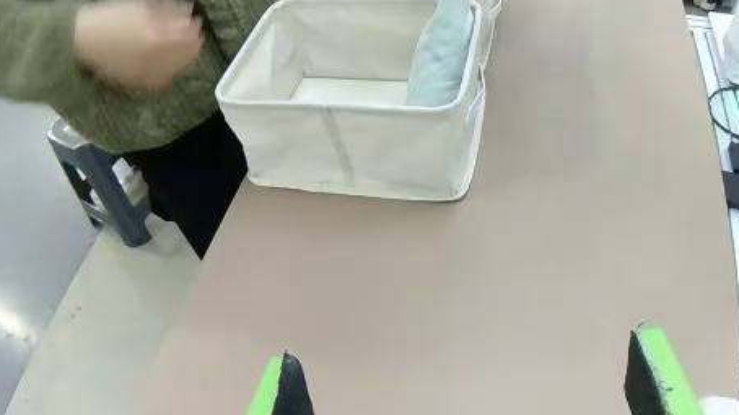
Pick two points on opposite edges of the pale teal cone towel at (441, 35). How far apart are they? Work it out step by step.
Actual size ≈ 5.5 cm
Edges: (422, 31), (470, 43)
Size in pixels = √((470 - 422)² + (43 - 31)²) = 49 px
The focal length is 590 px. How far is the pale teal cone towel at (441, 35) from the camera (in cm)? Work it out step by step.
Depth = focal length · actual size / size in pixels = 590 · 5.5 / 49 = 66.2 cm
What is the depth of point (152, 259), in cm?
177.8
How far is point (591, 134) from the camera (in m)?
0.726
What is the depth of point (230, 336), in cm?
58.9
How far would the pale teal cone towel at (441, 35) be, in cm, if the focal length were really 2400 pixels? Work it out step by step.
Depth = focal length · actual size / size in pixels = 2400 · 5.5 / 49 = 269.4 cm
